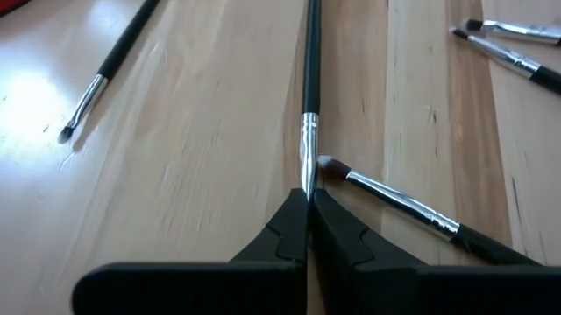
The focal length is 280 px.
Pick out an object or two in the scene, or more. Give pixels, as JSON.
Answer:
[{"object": "pinched paintbrush", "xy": [308, 104]}]

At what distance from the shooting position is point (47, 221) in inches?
3.45

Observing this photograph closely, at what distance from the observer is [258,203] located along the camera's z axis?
0.082 metres

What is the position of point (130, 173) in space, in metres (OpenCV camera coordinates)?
(-0.048, 0.004, 0.089)

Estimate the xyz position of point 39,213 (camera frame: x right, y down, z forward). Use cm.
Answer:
(-7.7, 1.7, 8.9)

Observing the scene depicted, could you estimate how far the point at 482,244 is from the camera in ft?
0.226

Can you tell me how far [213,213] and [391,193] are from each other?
5.0cm

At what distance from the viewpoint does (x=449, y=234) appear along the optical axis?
72 millimetres

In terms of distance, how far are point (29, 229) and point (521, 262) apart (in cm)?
13.7

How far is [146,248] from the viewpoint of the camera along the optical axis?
8.2 centimetres

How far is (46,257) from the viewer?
8.5 centimetres

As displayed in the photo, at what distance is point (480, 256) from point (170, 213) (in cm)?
8.4

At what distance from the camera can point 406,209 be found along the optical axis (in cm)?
7.5

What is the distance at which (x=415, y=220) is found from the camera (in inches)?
2.95
